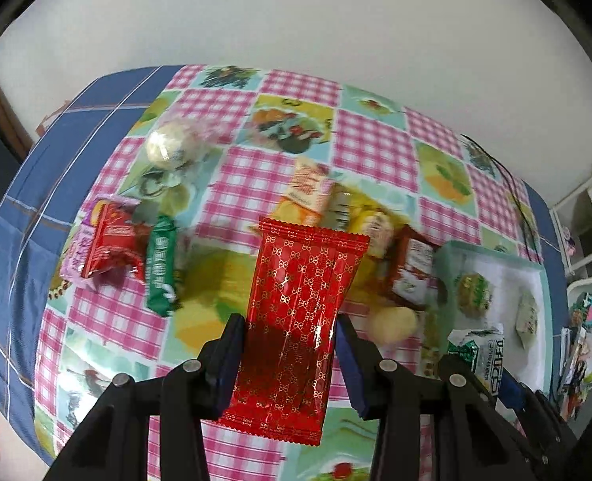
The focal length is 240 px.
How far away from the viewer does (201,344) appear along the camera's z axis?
18.2 cm

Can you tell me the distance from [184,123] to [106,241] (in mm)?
147

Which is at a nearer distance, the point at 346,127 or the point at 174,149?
the point at 174,149

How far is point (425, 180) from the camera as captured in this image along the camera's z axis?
301mm

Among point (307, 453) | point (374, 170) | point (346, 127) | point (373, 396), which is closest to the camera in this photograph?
point (373, 396)

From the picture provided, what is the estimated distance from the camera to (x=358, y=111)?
0.333 m

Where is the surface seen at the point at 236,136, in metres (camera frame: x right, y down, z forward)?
(-0.073, -0.131, 0.278)

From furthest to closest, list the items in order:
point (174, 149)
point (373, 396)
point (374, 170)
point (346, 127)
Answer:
1. point (346, 127)
2. point (374, 170)
3. point (174, 149)
4. point (373, 396)

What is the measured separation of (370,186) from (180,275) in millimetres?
229

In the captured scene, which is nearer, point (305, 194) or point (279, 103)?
point (305, 194)

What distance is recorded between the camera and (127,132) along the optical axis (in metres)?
0.267

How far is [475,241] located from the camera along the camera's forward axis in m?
0.282

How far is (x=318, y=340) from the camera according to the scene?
0.347 feet

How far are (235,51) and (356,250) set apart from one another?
0.432 meters

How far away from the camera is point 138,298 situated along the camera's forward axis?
187mm

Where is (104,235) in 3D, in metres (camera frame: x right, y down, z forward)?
(-0.162, -0.008, 0.160)

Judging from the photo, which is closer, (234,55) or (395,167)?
(395,167)

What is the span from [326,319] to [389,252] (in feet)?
0.483

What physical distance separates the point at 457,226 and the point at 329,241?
0.870ft

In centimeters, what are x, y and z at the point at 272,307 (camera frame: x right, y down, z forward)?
(-1.1, 3.2, 11.1)

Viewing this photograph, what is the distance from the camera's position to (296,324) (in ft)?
0.355

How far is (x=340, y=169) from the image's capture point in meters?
0.280

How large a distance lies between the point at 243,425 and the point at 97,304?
0.193 m
